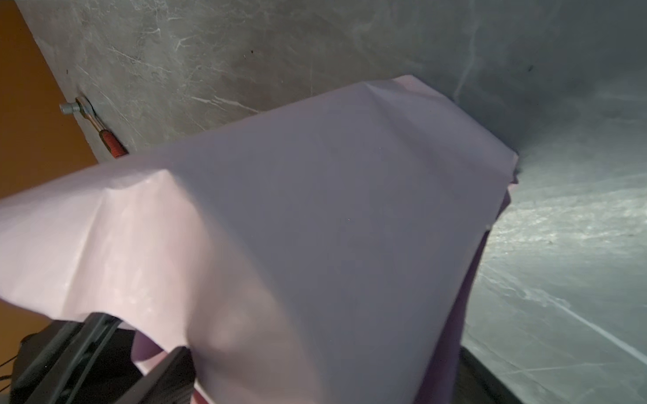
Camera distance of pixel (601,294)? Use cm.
14.4 centimetres.
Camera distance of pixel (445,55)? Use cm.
14.3 centimetres.
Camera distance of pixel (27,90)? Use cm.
56.5 centimetres.
